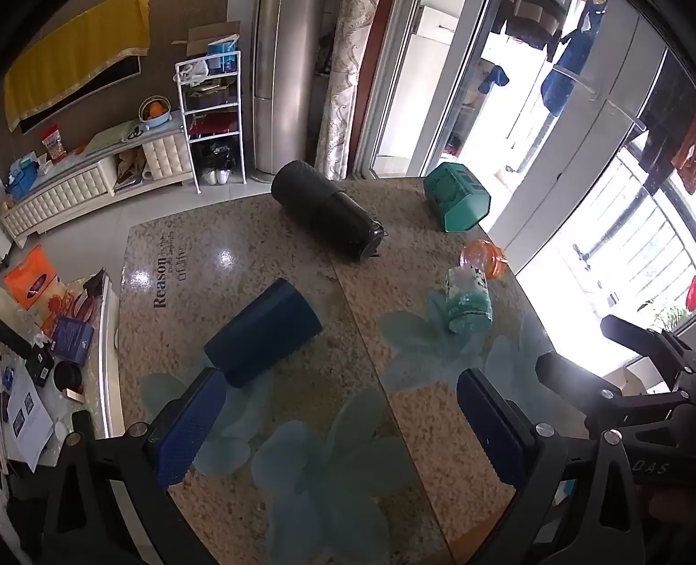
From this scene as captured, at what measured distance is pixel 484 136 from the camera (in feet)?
5.035

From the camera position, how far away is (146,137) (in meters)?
1.110

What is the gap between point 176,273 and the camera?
13.70 inches

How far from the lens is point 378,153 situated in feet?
5.603

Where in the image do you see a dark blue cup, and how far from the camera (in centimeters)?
(264, 332), 26.4 centimeters

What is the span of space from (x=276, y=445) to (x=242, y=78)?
166.7cm

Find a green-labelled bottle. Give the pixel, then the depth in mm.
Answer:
[469, 300], 330 mm

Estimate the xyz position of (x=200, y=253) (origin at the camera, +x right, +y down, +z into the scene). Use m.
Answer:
(-0.220, -0.045, 0.374)

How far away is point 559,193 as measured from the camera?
55.9cm

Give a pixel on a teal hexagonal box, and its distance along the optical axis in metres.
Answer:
[456,203], 0.416 metres

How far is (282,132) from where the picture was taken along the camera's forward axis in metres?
1.385

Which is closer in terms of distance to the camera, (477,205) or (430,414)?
(430,414)

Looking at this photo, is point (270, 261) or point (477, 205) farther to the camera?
point (477, 205)

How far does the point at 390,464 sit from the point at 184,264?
0.383 metres

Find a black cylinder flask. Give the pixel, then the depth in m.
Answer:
[327,217], 0.368 m

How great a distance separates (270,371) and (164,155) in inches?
64.72

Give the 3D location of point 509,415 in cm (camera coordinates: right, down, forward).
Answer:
(5.3, 4.3, 7.3)

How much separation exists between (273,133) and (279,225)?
1.256m

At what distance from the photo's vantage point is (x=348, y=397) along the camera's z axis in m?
0.300

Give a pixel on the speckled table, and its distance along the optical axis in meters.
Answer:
(270, 262), 0.385 meters

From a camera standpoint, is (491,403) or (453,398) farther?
(453,398)

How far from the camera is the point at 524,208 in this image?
27.13 inches
